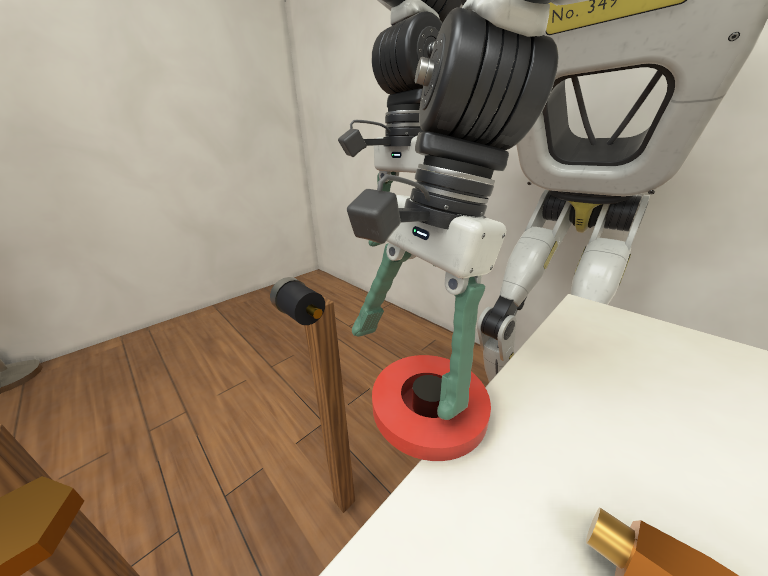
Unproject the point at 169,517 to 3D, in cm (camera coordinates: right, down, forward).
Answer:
(-67.0, 71.6, 89.2)

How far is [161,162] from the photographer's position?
1650mm

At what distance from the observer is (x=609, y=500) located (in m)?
0.222

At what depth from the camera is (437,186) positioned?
8.41 inches

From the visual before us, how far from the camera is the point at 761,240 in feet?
2.649

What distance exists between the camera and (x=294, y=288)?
441mm

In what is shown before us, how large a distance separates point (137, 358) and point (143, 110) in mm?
1342

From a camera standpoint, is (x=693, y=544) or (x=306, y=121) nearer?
(x=693, y=544)

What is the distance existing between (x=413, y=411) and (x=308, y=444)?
0.988 meters

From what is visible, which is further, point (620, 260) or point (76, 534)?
point (620, 260)

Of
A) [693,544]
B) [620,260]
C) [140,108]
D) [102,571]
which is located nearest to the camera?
[693,544]

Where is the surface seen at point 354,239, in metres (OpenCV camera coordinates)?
(-0.221, -0.363, 2.136)

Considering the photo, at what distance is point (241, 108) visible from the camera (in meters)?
1.845

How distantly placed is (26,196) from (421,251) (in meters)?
2.081

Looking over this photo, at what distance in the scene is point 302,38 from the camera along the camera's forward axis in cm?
182.9

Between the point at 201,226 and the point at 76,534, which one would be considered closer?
the point at 76,534

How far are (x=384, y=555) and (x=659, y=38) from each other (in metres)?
0.839

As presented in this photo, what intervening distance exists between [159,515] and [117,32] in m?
2.102

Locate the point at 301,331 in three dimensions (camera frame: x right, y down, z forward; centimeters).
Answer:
(-51.2, 27.0, 177.3)

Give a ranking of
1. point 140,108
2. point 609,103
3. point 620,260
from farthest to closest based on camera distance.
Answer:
point 140,108 → point 609,103 → point 620,260

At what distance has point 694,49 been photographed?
484 millimetres

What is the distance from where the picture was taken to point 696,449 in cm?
25.7

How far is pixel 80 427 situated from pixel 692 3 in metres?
2.158
